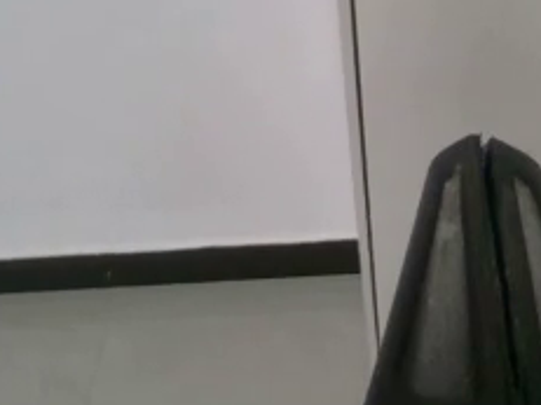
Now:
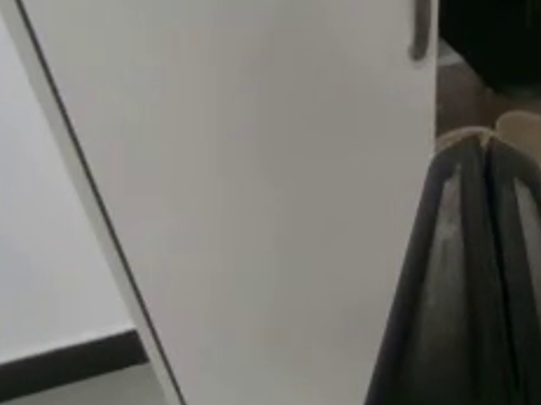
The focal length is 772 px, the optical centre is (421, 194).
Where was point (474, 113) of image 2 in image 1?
out of view
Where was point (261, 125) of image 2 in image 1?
[507, 47]
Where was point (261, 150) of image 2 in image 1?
[501, 72]
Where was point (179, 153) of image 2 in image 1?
[434, 60]
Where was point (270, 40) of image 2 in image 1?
out of view
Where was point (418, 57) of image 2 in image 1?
out of view
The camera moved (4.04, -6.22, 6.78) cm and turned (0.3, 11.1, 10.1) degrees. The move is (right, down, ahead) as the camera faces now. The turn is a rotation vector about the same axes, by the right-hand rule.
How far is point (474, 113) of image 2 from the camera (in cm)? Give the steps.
In image 1: out of view, so can't triangulate
Depth by eye ≈ 87.8 cm
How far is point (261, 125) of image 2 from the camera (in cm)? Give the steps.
In image 1: (507, 47)
Lens distortion: small
Without the rotation = (507, 47) rotated by (-0.3, -11.1, -10.1) degrees = (331, 51)
Disparity in y = 51 - 125 = -74 px
Pixels from centre = 51 - 194 = -143 px
Depth = (focal length · move down - pixels from centre · move ahead) / disparity = (772 · (-6.22) - (-143) · 6.78) / (-74) = (-4801.84 - (-969.54)) / (-74) = -3832.3 / (-74) = 51.8 cm
